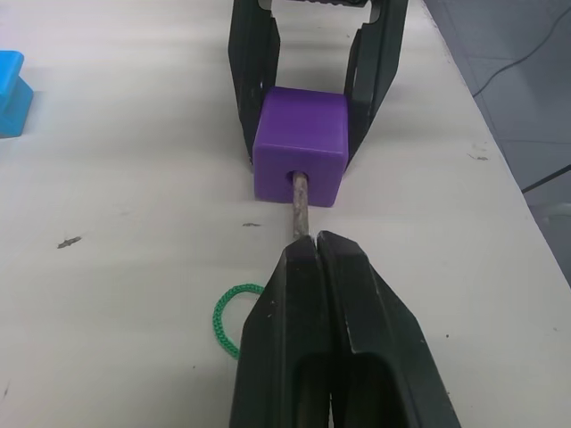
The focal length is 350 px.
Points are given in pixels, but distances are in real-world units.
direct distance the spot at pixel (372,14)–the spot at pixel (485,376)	12.1 cm
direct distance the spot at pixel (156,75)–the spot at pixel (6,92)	6.0 cm
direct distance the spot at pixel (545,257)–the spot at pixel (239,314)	10.6 cm
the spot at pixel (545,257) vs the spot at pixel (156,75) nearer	the spot at pixel (545,257)
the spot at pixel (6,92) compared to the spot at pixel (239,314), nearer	the spot at pixel (239,314)
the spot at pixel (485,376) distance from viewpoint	9.8 cm
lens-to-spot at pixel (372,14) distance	12.1 cm
